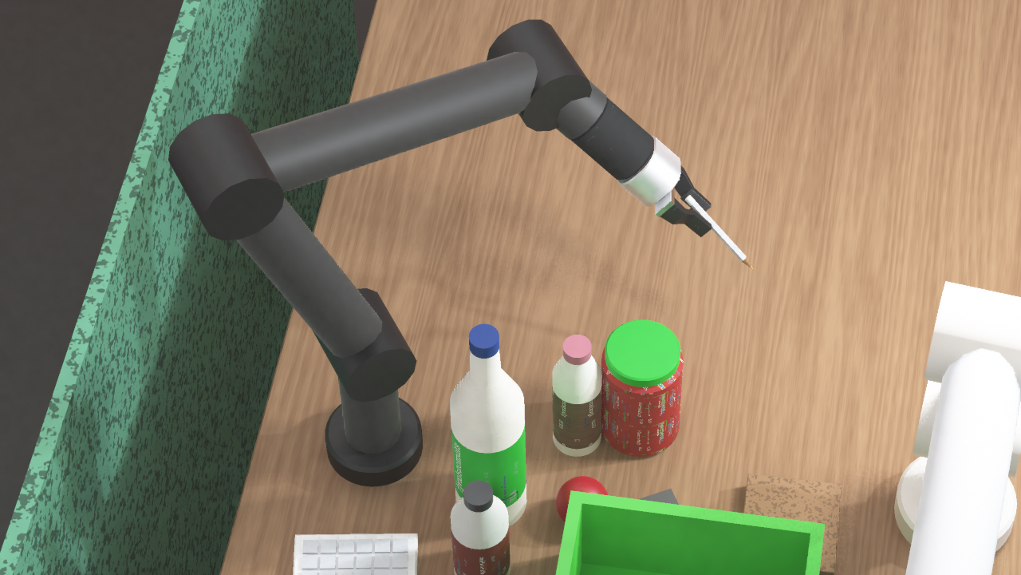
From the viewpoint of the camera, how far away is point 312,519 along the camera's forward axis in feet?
9.323

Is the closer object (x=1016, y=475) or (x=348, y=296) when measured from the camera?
(x=348, y=296)

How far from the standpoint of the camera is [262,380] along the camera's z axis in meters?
3.757

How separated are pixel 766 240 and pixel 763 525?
1.557 feet

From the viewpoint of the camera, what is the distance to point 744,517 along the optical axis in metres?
2.692

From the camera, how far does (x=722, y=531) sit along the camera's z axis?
270.4 cm

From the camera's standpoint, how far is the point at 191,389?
333.3 centimetres

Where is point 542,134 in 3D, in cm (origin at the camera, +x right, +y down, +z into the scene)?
(3.8, -18.2, 315.9)

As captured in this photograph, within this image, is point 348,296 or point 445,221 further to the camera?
point 445,221

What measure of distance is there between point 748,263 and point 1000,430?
20.70 inches

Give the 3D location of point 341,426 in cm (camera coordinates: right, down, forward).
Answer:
(-18.2, 15.0, 287.1)

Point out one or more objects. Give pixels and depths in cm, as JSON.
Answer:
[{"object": "pencil", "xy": [719, 231], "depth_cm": 286.6}]

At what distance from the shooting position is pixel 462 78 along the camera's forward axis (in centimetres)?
265.5

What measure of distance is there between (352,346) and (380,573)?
0.261 meters

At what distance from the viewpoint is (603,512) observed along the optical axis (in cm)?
271.3

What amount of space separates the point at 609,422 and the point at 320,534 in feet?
1.087

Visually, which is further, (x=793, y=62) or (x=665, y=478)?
(x=793, y=62)

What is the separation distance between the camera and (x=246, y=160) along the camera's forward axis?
2.407 m
